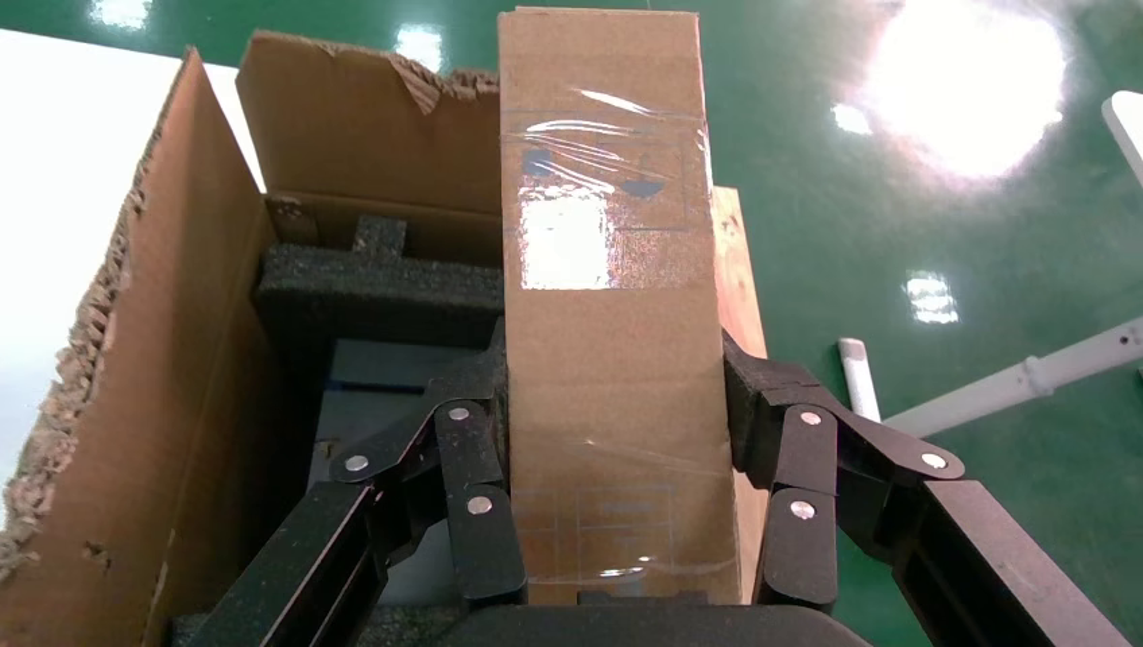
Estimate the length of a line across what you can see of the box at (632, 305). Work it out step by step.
Physical span ≈ 5.1 cm
Edge pixels: (505, 314), (716, 300)
Span in the image = √((716 − 505)² + (314 − 300)²) = 211 px
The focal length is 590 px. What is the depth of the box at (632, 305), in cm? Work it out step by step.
Depth = focal length × physical span / span in the image = 590 × 5.1 / 211 = 14.3 cm
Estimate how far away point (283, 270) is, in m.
0.45
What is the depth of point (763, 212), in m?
1.51
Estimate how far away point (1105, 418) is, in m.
1.56
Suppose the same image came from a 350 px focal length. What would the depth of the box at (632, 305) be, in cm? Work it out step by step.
Depth = focal length × physical span / span in the image = 350 × 5.1 / 211 = 8.5 cm
